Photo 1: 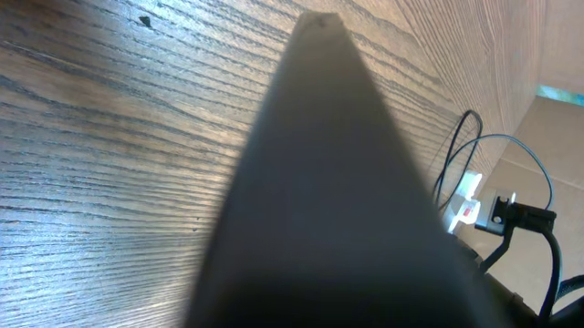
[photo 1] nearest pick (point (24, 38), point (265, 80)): point (24, 38)
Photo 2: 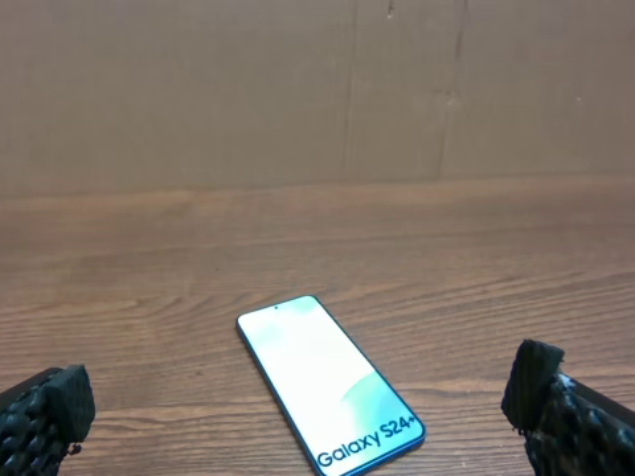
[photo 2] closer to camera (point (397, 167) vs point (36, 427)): point (36, 427)
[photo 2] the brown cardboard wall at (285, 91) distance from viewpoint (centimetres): 55.8
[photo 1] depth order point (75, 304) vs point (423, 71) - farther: point (423, 71)
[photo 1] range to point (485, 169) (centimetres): 82.3
